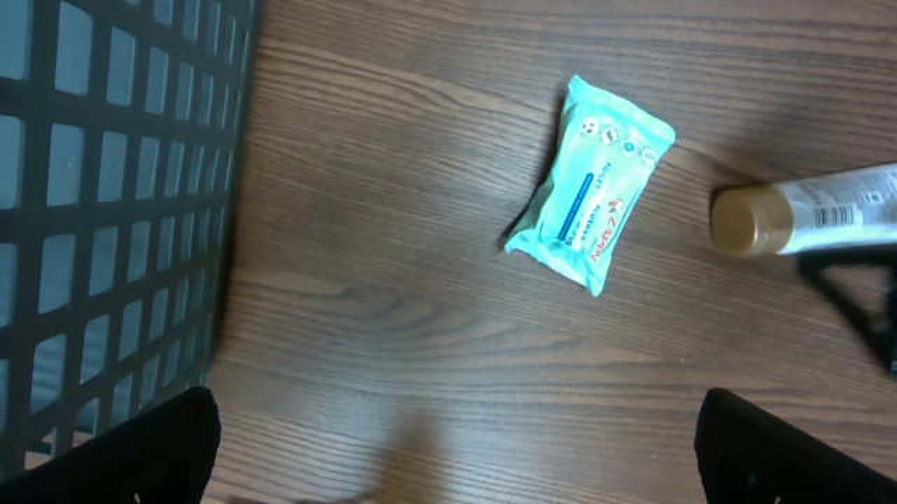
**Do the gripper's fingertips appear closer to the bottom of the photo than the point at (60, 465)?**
no

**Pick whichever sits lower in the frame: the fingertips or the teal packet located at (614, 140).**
the fingertips

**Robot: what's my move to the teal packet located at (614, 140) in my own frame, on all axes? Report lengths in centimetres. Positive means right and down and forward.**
[10.9, -0.7, 23.4]

